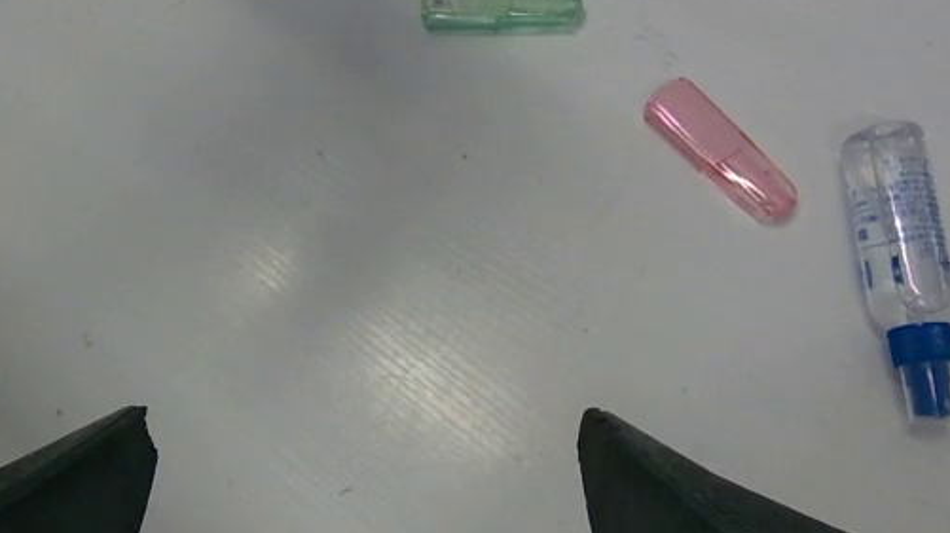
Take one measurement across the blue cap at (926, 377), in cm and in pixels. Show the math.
True size ≈ 3.8 cm
Opposite edges: (919, 325), (932, 417)
Apparent size = √((932 − 919)² + (417 − 325)²) = 93 px
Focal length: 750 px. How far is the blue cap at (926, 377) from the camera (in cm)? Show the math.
Distance = focal length × true size ÷ apparent size = 750 × 3.8 ÷ 93 = 30.6 cm
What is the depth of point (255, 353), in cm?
37.9
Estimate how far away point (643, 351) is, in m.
0.344
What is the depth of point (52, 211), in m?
0.424
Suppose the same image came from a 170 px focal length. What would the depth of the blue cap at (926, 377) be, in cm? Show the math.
Distance = focal length × true size ÷ apparent size = 170 × 3.8 ÷ 93 = 6.9 cm
